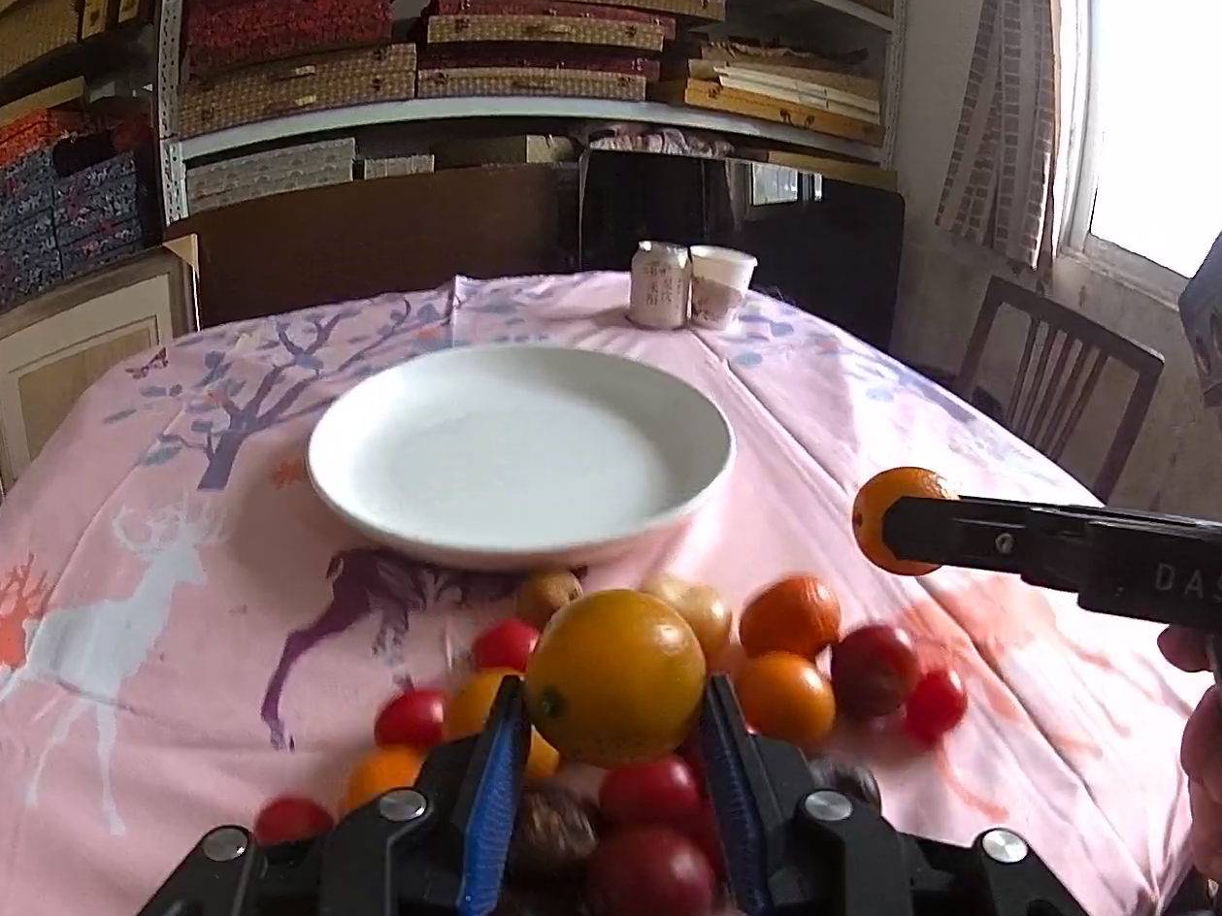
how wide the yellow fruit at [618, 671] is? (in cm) 3.2
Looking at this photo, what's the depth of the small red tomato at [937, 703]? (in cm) 21.4
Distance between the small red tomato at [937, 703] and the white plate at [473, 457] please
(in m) 0.298
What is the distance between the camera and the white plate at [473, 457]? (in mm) 372
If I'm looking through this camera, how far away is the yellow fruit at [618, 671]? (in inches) 4.0
